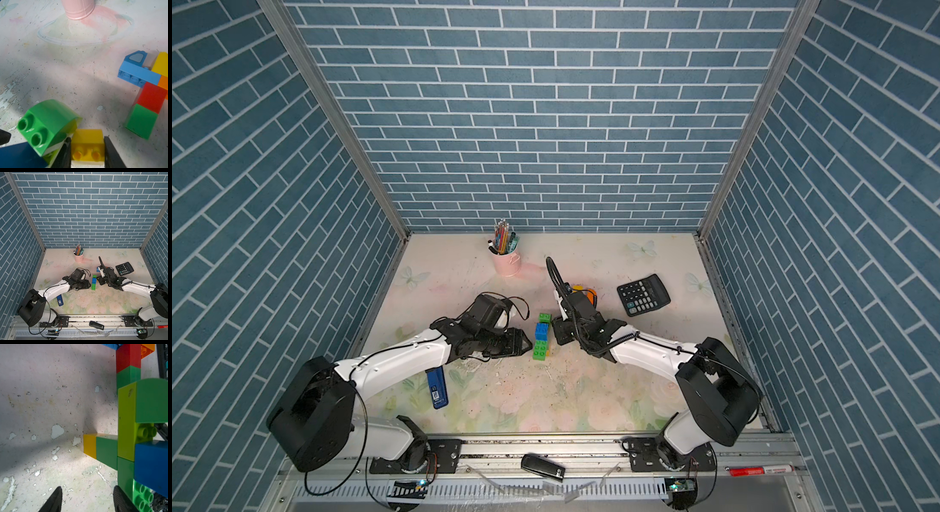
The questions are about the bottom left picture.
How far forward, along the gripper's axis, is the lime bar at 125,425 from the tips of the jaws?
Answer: 2.1 cm in the pointing direction.
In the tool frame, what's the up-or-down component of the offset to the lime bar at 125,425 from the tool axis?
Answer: Should be 5.4 cm up.
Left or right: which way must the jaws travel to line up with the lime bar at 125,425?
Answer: Looks like right.
